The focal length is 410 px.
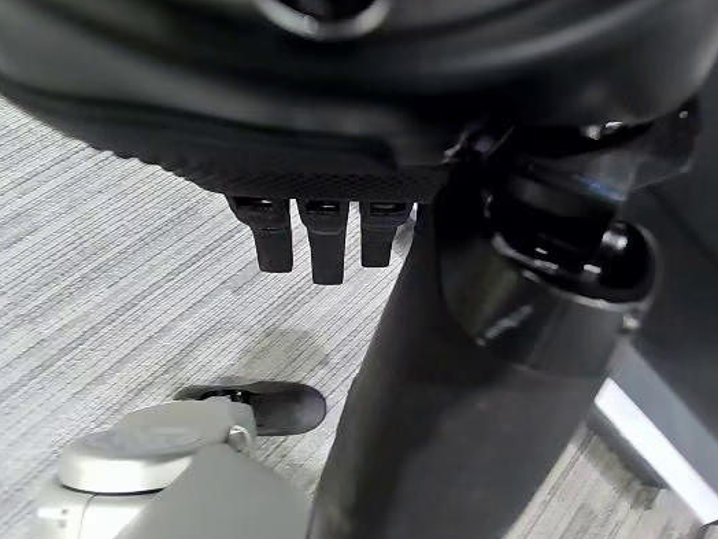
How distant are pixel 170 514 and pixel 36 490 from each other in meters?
0.464

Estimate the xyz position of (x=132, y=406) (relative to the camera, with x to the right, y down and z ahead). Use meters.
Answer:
(-0.293, 0.178, 0.551)

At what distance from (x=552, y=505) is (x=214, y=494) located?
61.7 cm

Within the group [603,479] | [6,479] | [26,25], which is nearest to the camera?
[26,25]

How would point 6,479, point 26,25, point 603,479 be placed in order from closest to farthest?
point 26,25 → point 6,479 → point 603,479

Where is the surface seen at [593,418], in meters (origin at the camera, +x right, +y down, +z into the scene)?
(0.392, 0.249, 0.672)

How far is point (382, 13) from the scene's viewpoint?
0.045 m

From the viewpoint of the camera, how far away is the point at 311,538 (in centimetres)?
10.3

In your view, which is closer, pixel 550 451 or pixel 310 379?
pixel 550 451

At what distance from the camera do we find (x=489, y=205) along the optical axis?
62 millimetres

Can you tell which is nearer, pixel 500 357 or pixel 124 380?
pixel 500 357

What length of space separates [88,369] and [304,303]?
0.288 metres

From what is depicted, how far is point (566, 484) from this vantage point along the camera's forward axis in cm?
63.9

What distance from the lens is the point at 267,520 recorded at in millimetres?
188

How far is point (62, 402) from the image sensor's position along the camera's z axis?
0.539 m

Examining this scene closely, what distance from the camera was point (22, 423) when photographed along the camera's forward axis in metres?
0.526

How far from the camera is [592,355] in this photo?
5.9cm

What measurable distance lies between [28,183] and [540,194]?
0.732 meters

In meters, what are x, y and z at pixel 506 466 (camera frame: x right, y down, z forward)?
(0.024, 0.033, 0.067)

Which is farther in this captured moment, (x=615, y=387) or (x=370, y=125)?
(x=615, y=387)

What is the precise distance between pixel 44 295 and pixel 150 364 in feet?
0.535

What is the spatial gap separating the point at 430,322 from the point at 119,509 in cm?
27.2

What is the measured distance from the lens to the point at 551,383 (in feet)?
0.199
